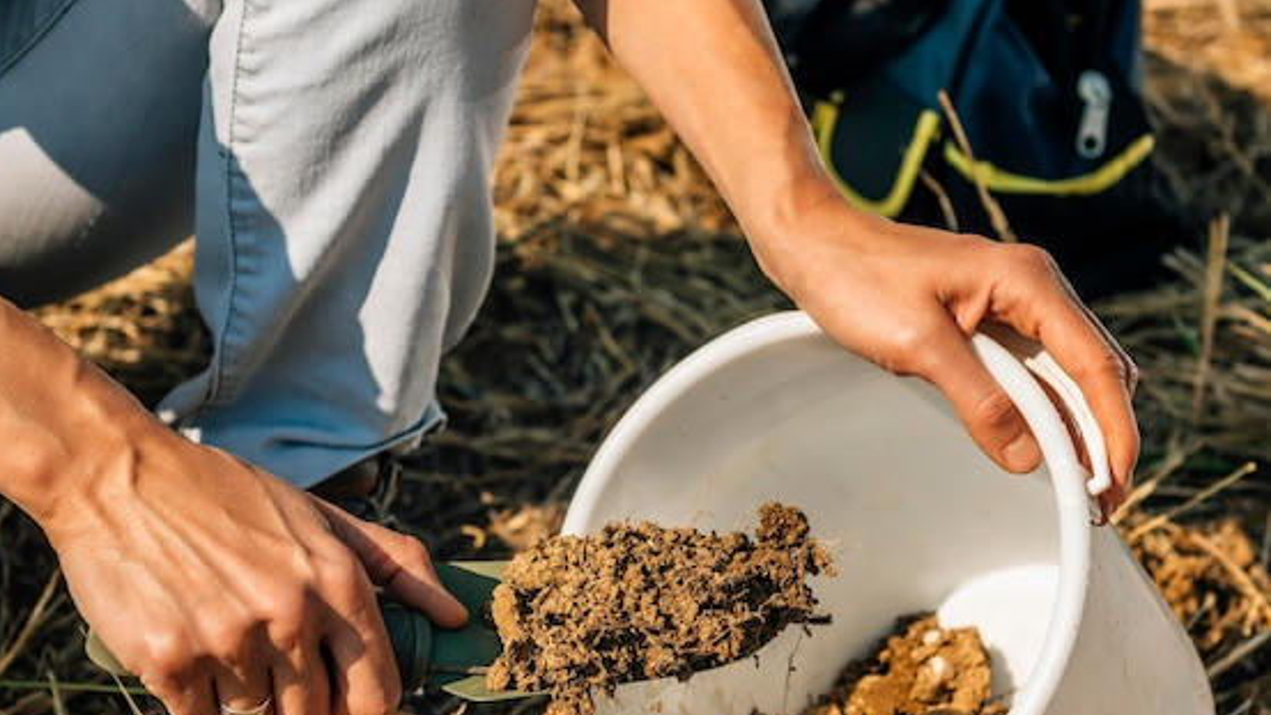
Q1. How wide is the clump of soil at x=644, y=608, so I know how far to open the claw? In feet, please.
A1. 0.2 ft

Q2. Where along the depth axis is the gardening trowel, counting from the camera? In feet, please.
A2. 3.9 ft

Q3. Of the two, the clump of soil at x=644, y=608 and the black backpack, which one is farther back?
A3. The black backpack

Q4. How long is the clump of soil at x=644, y=608 physically? In feet, please.
A4. 0.5 ft

